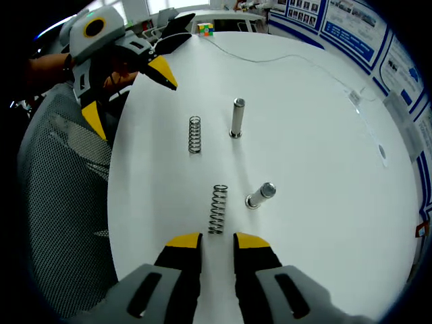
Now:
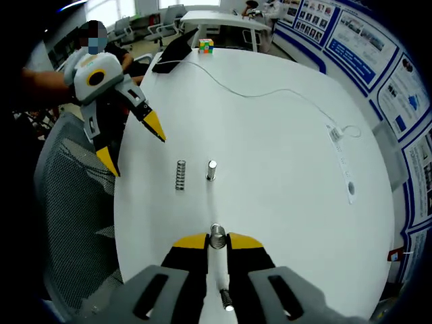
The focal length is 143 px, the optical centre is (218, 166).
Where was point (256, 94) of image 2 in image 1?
[266, 59]
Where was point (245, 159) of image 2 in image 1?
[272, 113]
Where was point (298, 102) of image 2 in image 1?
[310, 68]
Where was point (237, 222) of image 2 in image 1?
[279, 188]
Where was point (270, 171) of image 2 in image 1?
[303, 126]
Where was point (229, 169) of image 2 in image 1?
[257, 124]
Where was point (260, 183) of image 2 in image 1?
[296, 138]
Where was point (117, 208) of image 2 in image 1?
[113, 190]
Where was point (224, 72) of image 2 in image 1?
[228, 46]
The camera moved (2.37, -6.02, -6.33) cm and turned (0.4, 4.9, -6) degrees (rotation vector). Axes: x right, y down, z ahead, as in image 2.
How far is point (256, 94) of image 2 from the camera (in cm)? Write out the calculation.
Same point in image 1: (266, 59)
Lens distortion: too large to triangulate
Estimated depth ≈ 35.9 cm
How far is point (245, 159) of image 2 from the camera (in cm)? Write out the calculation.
Same point in image 1: (272, 113)
Lens distortion: too large to triangulate
Estimated depth ≈ 27.3 cm
